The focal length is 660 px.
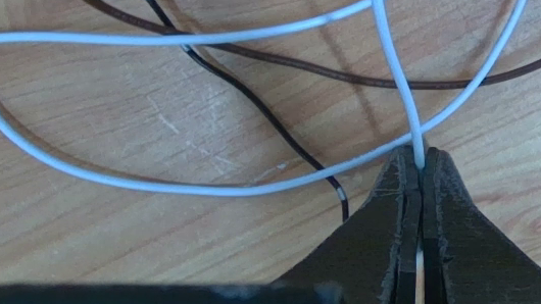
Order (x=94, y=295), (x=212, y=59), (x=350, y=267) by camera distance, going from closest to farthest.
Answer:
(x=94, y=295) < (x=350, y=267) < (x=212, y=59)

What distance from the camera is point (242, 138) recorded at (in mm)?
152

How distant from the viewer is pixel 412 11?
14.2cm

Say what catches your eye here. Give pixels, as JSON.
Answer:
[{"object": "white cable", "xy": [68, 43]}]

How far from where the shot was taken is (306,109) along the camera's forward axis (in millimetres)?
150

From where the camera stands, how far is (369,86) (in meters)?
0.147

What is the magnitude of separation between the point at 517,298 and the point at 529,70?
0.258ft

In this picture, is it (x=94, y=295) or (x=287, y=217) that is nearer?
(x=94, y=295)

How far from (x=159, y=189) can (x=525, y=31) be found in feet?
0.292

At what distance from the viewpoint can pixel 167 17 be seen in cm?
14.7

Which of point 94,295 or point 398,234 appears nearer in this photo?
point 94,295

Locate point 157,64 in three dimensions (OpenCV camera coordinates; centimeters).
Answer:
(-2.3, -1.9, 14.9)

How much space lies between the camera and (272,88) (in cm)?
14.9

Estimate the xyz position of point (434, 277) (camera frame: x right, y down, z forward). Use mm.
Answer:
(20, 16, 81)

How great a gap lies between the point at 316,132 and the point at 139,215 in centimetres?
4.3

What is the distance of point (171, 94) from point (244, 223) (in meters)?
0.033

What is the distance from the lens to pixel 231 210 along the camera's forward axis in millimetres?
157

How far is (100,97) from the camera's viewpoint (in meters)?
0.152
